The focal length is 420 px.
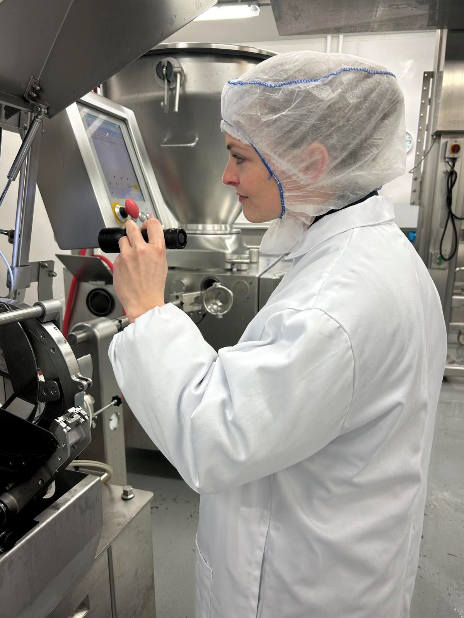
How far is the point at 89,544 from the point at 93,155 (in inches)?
35.4

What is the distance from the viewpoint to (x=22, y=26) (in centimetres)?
63

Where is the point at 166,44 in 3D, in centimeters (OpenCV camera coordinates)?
(-23, -92, 145)

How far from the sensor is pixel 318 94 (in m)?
0.60

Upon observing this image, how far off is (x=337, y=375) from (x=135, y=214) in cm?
69

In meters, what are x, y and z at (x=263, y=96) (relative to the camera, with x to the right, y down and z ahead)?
(0.05, -0.32, 0.64)

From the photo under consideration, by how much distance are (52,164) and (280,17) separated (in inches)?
45.8

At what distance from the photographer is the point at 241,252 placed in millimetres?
1671

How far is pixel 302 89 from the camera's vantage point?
1.99 feet

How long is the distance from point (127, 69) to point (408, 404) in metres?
1.51

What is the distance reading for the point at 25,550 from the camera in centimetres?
52

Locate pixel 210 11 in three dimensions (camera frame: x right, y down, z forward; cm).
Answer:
(-18, -243, 344)

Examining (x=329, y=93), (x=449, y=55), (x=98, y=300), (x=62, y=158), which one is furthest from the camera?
(x=449, y=55)

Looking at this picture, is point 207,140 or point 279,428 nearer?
point 279,428

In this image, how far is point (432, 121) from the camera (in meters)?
2.67

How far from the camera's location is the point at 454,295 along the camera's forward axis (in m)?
2.74

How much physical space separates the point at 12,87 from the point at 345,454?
782 mm

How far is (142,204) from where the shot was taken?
1.33 meters

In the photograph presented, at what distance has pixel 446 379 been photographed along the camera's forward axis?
289 cm

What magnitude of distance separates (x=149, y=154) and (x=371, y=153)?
115 cm

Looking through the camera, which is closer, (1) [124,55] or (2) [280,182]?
(2) [280,182]

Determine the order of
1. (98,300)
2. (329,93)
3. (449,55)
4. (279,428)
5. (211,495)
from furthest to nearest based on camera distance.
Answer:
(449,55) > (98,300) > (211,495) > (329,93) > (279,428)

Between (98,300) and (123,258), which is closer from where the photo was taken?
(123,258)
